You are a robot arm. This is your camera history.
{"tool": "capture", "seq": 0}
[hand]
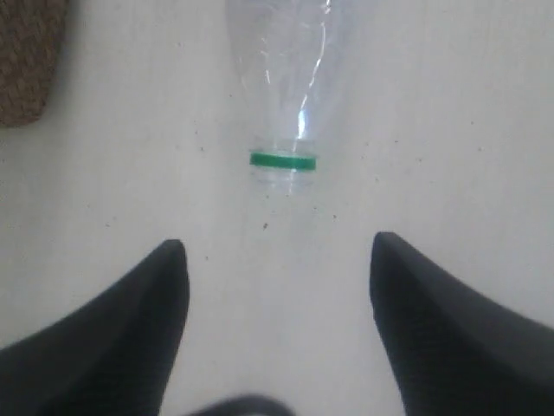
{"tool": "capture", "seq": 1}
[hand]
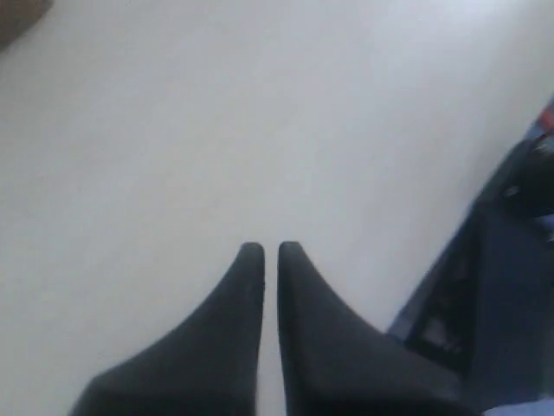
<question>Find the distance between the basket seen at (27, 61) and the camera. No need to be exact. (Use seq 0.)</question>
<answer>0.25 metres</answer>
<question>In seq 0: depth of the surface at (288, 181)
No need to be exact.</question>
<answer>0.24 metres</answer>
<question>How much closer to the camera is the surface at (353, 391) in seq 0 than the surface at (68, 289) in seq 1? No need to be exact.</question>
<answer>0.13 metres</answer>
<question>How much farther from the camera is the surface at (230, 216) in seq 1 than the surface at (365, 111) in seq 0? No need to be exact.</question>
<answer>0.18 metres</answer>
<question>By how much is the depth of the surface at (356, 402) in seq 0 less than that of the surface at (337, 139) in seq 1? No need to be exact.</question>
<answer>0.23 metres</answer>
